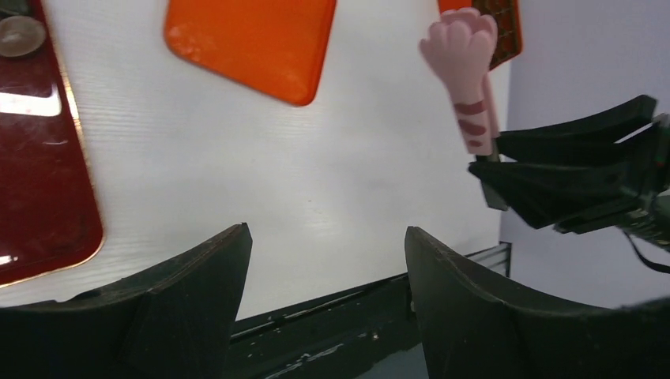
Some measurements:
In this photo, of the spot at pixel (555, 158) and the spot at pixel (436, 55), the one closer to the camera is the spot at pixel (436, 55).
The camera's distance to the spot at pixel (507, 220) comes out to 34.2 in.
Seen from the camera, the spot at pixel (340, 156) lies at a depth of 19.5 in.
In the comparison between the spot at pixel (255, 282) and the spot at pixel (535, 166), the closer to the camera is the spot at pixel (535, 166).
